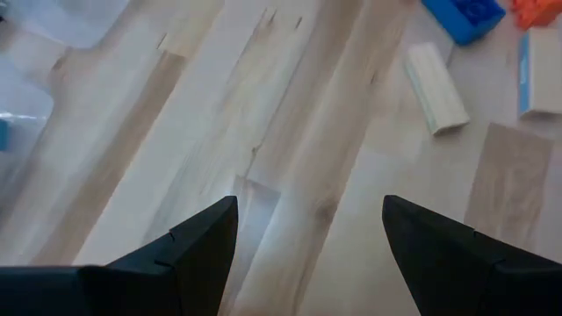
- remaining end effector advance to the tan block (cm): 13.1
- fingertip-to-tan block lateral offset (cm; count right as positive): 10.9
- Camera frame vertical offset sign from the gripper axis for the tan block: up
